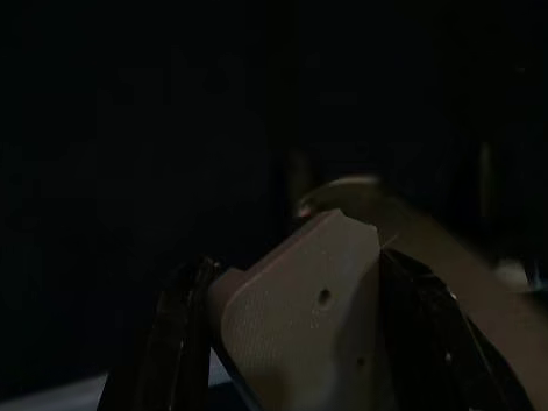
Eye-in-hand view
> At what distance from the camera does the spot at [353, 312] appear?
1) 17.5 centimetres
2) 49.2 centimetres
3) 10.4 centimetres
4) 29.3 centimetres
3)
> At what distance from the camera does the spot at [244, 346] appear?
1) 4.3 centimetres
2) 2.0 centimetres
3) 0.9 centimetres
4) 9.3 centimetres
4)
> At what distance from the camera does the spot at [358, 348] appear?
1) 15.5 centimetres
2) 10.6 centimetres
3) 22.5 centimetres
2)
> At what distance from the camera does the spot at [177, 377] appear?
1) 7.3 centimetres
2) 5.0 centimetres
1)
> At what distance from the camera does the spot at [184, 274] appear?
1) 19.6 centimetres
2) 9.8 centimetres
2)
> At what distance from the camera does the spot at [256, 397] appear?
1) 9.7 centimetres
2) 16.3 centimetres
1)
